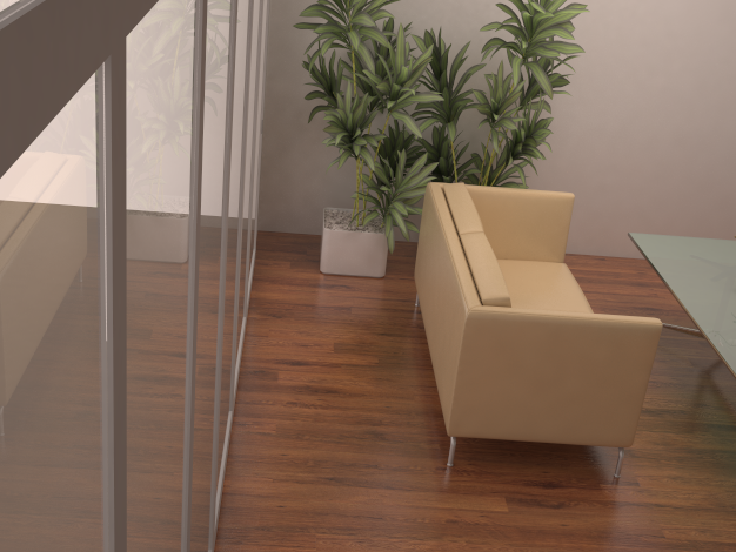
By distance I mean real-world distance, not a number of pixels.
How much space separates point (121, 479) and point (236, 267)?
3.07m

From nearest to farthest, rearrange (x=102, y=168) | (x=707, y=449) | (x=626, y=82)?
(x=102, y=168)
(x=707, y=449)
(x=626, y=82)

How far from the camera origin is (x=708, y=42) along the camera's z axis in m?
6.95

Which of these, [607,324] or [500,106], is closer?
[607,324]

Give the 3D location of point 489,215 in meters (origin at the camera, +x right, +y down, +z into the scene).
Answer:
(0.70, -0.35, 6.10)

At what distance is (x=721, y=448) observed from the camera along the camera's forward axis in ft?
17.0

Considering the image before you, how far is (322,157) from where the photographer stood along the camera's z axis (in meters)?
7.13

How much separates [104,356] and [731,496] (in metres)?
4.19

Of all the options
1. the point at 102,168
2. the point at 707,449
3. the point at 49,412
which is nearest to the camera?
the point at 49,412

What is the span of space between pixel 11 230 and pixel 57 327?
0.65ft

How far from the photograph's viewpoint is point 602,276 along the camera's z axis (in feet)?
23.5

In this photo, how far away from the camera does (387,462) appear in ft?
15.6

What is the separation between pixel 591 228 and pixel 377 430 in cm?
306

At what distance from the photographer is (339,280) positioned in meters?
6.65

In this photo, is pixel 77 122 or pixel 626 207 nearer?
pixel 77 122

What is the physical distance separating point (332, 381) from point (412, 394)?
1.38ft

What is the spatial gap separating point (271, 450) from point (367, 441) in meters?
0.47

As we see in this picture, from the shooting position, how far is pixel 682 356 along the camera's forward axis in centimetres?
612

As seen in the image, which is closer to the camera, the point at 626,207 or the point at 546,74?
the point at 546,74

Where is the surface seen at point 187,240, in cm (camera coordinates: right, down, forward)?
(-38, -7, 216)

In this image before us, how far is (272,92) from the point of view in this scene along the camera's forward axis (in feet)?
22.7

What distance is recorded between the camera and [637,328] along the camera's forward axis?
454 cm

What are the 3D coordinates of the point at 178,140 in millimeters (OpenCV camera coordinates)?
(-342, -244, 1864)
